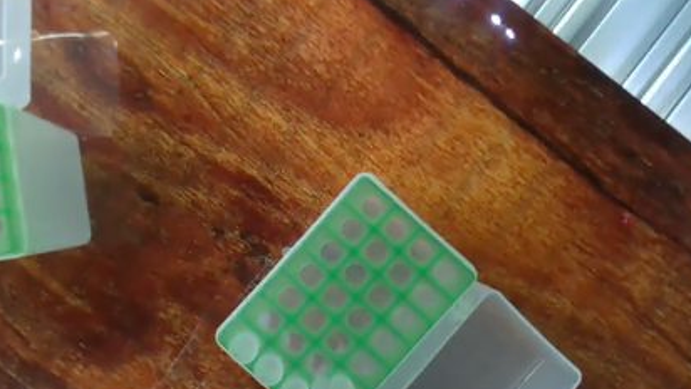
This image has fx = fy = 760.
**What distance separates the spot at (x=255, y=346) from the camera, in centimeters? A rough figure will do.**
40cm

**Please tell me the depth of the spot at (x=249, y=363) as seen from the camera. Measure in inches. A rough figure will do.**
16in

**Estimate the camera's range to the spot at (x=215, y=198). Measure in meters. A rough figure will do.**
0.54m

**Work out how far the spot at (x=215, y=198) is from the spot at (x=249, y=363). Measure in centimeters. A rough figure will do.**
17cm

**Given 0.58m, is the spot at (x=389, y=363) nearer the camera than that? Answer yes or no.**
Yes

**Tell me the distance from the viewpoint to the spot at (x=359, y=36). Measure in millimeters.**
547mm

